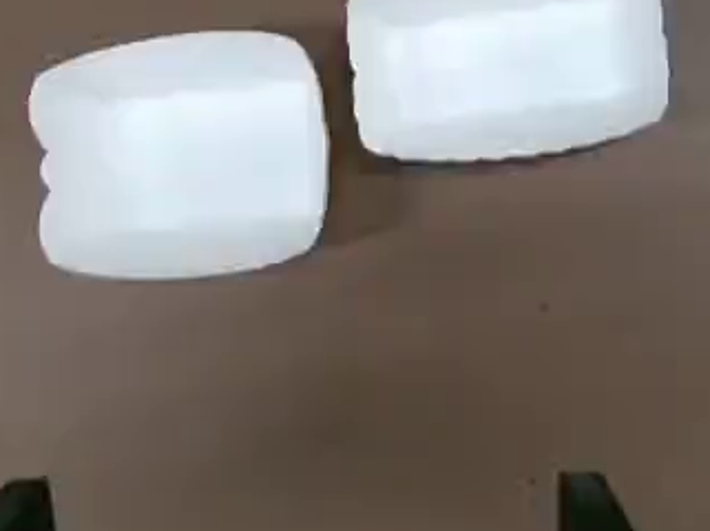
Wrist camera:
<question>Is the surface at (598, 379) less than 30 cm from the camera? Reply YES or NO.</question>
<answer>NO</answer>
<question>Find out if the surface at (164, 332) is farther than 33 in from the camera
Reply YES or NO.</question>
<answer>NO</answer>
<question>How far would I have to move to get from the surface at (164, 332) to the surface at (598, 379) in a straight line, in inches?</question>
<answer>8.6 in</answer>
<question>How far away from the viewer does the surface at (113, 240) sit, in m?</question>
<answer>0.403 m</answer>
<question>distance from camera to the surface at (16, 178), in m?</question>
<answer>0.468 m</answer>
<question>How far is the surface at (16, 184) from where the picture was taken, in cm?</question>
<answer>46.8 cm</answer>
